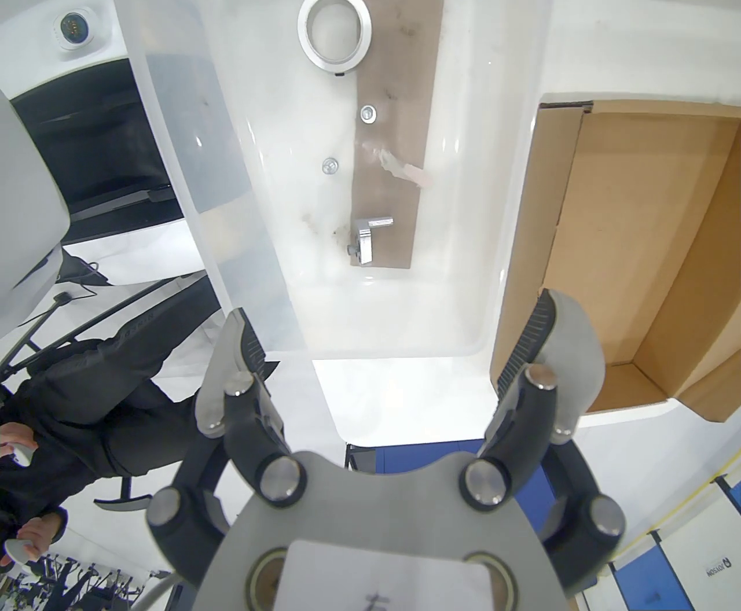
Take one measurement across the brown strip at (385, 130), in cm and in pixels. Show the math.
Physical size ~ 5.9 cm
Edge pixels: (355, 127), (427, 136)
Size in the image = sqrt((427 - 355)**2 + (136 - 127)**2) = 73 px
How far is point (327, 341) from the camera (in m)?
0.340
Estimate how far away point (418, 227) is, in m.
0.267
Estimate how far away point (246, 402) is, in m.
0.079
